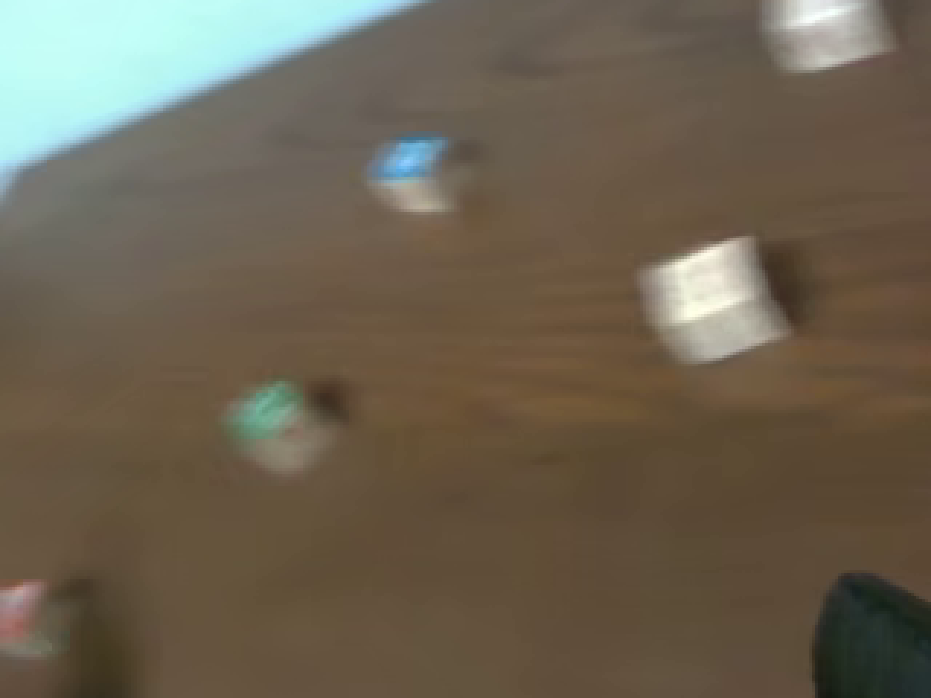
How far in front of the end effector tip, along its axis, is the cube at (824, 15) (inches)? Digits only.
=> 12.9
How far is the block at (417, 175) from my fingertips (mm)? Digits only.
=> 421
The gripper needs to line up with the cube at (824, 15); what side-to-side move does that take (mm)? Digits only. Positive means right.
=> 195
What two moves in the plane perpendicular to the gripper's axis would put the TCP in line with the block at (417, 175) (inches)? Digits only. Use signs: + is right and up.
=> 1.5, -2.9
